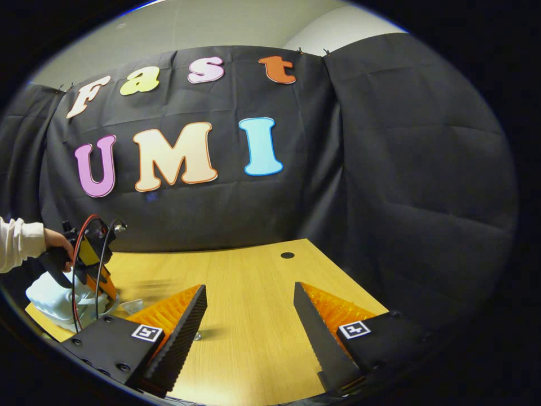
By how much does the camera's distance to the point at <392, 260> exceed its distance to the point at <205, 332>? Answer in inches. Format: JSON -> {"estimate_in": 13.8}
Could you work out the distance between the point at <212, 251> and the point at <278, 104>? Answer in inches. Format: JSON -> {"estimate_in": 34.7}
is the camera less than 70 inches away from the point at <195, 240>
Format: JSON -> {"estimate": true}
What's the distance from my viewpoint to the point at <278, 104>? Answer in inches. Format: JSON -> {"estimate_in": 31.2}
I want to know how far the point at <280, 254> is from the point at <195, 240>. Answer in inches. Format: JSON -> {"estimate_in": 15.3}
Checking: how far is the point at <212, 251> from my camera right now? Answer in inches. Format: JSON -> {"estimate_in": 30.2}
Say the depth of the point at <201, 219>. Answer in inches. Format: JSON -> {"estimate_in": 29.4}
